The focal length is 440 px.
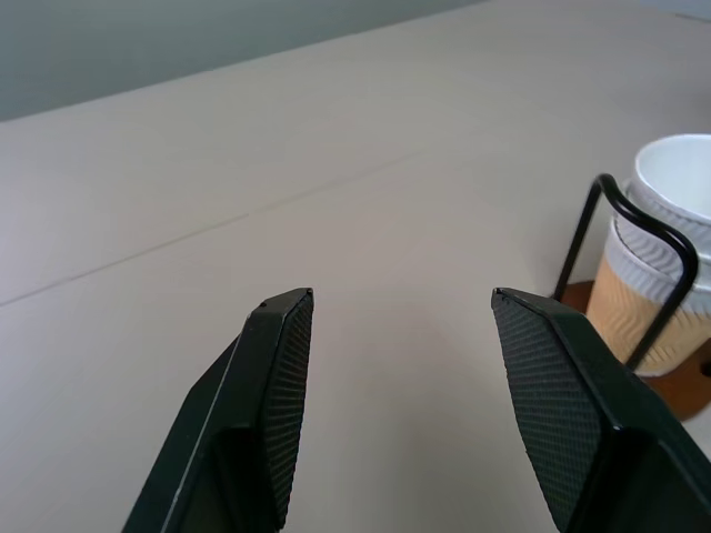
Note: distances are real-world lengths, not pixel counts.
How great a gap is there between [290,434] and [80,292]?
363mm

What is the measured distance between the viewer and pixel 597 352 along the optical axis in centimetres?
6.8

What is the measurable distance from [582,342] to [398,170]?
384 mm

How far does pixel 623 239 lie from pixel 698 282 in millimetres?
35

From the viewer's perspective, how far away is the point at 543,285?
12.00 inches

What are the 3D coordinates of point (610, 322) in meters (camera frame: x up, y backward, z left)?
(-0.030, -0.241, -0.141)

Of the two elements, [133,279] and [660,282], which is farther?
[133,279]

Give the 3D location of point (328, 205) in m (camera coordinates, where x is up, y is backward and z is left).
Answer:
(0.058, -0.407, 0.026)

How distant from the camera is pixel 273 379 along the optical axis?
67 mm

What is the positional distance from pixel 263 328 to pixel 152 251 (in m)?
0.357

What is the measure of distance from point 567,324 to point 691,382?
23.8cm

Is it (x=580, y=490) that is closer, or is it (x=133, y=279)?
(x=580, y=490)

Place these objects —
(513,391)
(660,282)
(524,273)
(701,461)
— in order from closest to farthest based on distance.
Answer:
(701,461) → (513,391) → (660,282) → (524,273)

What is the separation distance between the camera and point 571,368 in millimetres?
66

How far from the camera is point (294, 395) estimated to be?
7.8 centimetres

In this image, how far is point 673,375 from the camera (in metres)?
0.248

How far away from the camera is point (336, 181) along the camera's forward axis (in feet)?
1.424

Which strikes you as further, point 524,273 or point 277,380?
point 524,273

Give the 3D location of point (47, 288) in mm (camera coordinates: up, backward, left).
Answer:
(-17, -373, 267)

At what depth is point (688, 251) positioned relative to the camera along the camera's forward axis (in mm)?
176

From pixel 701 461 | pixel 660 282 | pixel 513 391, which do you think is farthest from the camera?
pixel 660 282

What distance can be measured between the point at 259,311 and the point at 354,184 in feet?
1.175

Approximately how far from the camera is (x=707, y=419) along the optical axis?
23.4 cm
